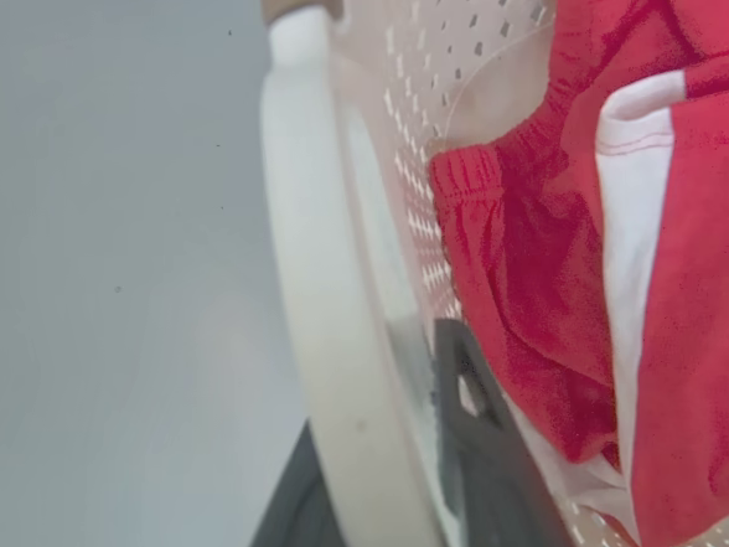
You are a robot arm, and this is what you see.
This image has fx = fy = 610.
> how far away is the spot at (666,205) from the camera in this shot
It's 0.155m away.
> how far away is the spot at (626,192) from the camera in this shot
It's 0.157m away.
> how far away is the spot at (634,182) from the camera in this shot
It's 0.157m away.
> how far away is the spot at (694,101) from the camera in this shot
It's 0.152m away.
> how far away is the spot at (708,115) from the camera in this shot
It's 0.151m away.
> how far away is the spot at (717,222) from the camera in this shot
It's 0.154m away.
